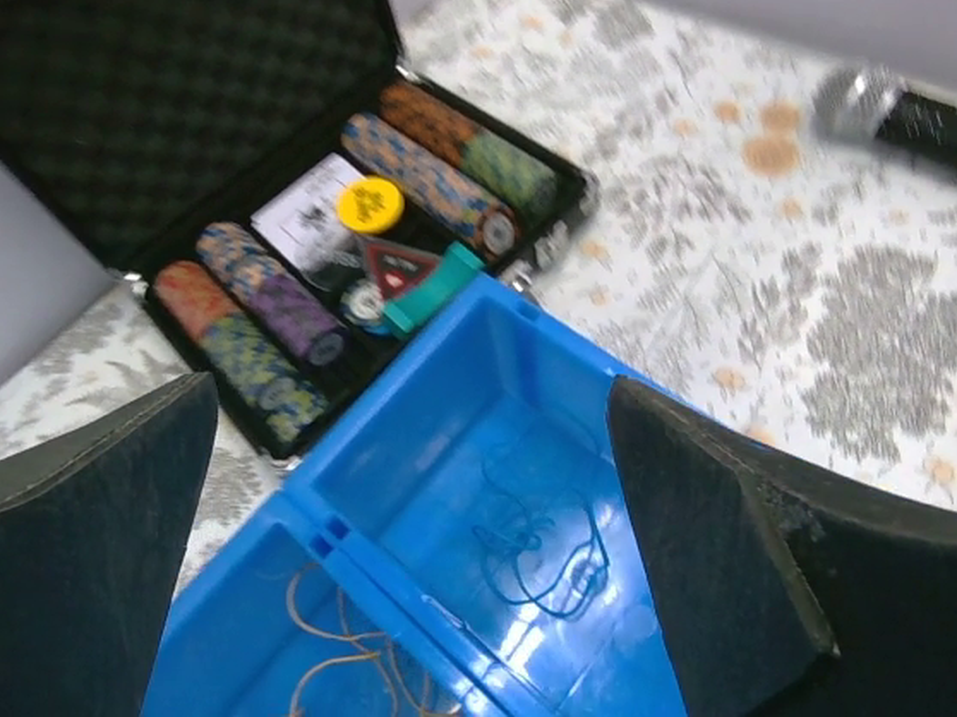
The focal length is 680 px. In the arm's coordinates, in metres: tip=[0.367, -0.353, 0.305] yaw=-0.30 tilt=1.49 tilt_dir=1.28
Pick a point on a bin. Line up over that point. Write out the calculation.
Bin: pixel (450, 343)
Going straight down, the gripper lands at: (503, 625)
Offset right in the picture ≈ -0.012 m
Offset up in the picture ≈ 0.119 m
Picture right, in the arm's axes = (cos(yaw), sin(yaw)) = (cos(-0.30), sin(-0.30)) = (0.955, -0.296)
Picture up, in the arm's axes = (-sin(yaw), cos(yaw)) = (0.296, 0.955)
Move = offset right * picture right + offset up * picture up = -0.012 * (0.955, -0.296) + 0.119 * (0.296, 0.955) = (0.024, 0.117) m
Target = tip + move = (0.367, -0.353) + (0.024, 0.117) = (0.391, -0.236) m
Length of the move = sqrt(0.024^2 + 0.117^2) = 0.119 m
Lined up to begin with (within 0.02 m)? 0.119 >= 0.02, so no
